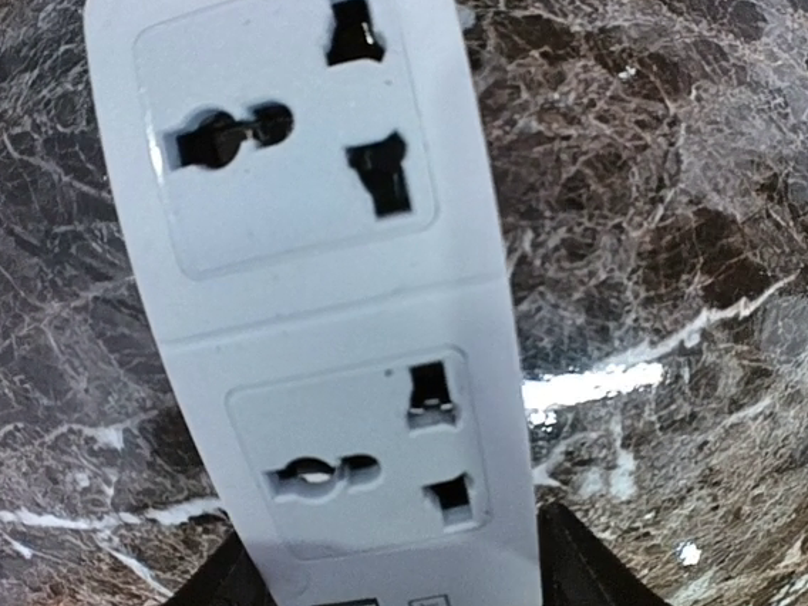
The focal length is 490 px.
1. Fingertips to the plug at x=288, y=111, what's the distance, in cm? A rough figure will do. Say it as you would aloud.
eight centimetres
